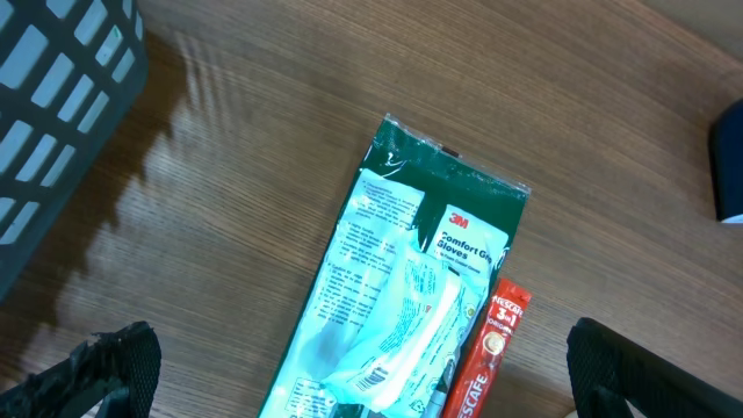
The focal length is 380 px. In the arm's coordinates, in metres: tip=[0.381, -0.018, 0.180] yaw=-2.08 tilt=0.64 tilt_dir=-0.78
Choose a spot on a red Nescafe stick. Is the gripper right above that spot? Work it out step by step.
Red Nescafe stick: at (509, 302)
Going straight down, the gripper lands at: (321, 294)
Error right in the picture ~ 0.150 m
Error up in the picture ~ -0.007 m
Picture right, in the arm's axes = (cos(yaw), sin(yaw)) = (cos(-2.08), sin(-2.08)) = (-0.487, -0.873)
Picture up, in the arm's axes = (-sin(yaw), cos(yaw)) = (0.873, -0.487)
Move = error right * picture right + error up * picture up = 0.150 * (-0.487, -0.873) + (-0.007) * (0.873, -0.487) = (-0.079, -0.128) m
New position = tip + move = (0.381, -0.018) + (-0.079, -0.128) = (0.302, -0.146) m
Length of the move = sqrt((-0.079)**2 + (-0.128)**2) = 0.150 m
Lined up (within 0.02 m)? 0.150 >= 0.02, so no
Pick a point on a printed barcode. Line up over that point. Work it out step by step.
Printed barcode: at (377, 376)
Going straight down, the gripper lands at: (321, 294)
Error right in the picture ~ 0.036 m
Error up in the picture ~ -0.050 m
Picture right, in the arm's axes = (cos(yaw), sin(yaw)) = (cos(-2.08), sin(-2.08)) = (-0.487, -0.873)
Picture up, in the arm's axes = (-sin(yaw), cos(yaw)) = (0.873, -0.487)
Move = error right * picture right + error up * picture up = 0.036 * (-0.487, -0.873) + (-0.050) * (0.873, -0.487) = (-0.061, -0.007) m
New position = tip + move = (0.381, -0.018) + (-0.061, -0.007) = (0.320, -0.025) m
Length of the move = sqrt((-0.061)**2 + (-0.007)**2) = 0.061 m
Lined up to begin with (within 0.02 m)? 0.061 >= 0.02, so no
